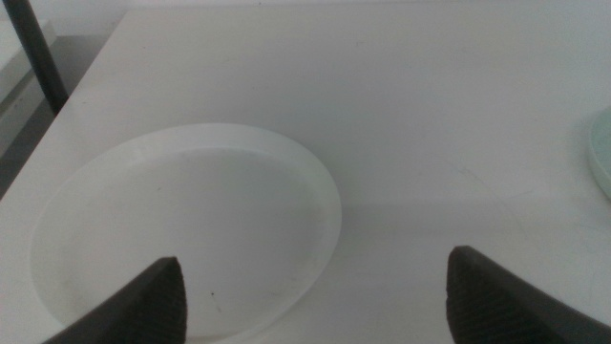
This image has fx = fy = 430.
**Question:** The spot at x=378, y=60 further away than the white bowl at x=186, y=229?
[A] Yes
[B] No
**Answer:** A

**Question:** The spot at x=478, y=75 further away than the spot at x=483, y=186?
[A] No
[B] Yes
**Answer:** B

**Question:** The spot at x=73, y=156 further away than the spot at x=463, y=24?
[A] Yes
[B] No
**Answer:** B

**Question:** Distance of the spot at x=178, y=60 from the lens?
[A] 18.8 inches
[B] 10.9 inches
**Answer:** A

